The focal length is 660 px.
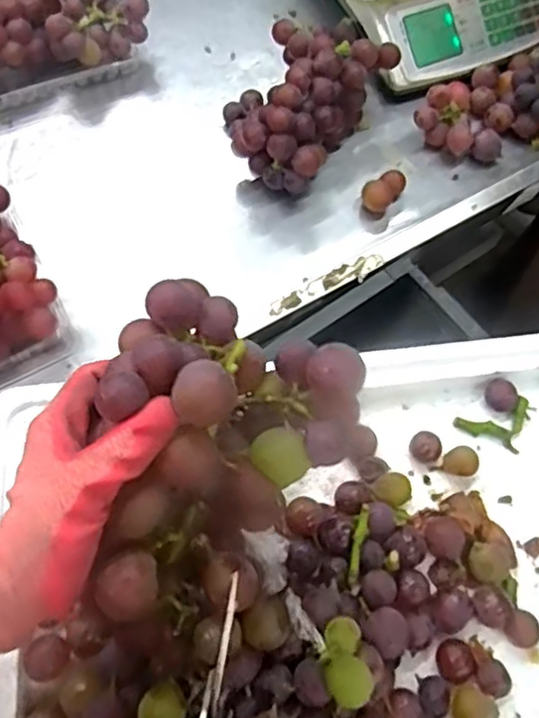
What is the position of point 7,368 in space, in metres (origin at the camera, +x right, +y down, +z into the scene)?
(-0.213, 0.006, 0.551)

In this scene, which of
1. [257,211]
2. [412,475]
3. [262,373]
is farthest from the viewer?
[257,211]

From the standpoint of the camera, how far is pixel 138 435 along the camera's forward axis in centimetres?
30.7

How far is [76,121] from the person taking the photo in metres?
0.68

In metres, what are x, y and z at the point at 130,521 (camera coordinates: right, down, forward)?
(-0.065, 0.076, 0.325)

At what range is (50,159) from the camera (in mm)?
658

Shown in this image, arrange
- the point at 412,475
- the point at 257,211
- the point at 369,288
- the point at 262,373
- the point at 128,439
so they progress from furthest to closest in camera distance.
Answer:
the point at 257,211 → the point at 369,288 → the point at 412,475 → the point at 262,373 → the point at 128,439

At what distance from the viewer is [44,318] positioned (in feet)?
1.79

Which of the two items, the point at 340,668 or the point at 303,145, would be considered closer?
the point at 340,668

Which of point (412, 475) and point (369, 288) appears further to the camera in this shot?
point (369, 288)

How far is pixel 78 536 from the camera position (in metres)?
0.31

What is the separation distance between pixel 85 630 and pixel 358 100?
50.4 cm

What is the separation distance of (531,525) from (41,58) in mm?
637

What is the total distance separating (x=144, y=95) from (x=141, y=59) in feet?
0.15

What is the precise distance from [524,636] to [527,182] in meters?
0.40

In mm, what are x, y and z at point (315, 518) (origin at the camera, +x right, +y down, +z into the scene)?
(32, 107, 462)

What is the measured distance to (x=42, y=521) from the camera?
31.0 centimetres

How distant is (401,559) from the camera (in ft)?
1.46

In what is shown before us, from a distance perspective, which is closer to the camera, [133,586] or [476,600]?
[133,586]

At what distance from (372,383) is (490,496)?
0.387 feet

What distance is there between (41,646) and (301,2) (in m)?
0.69

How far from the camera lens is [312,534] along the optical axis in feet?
1.51

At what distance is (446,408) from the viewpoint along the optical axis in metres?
0.52
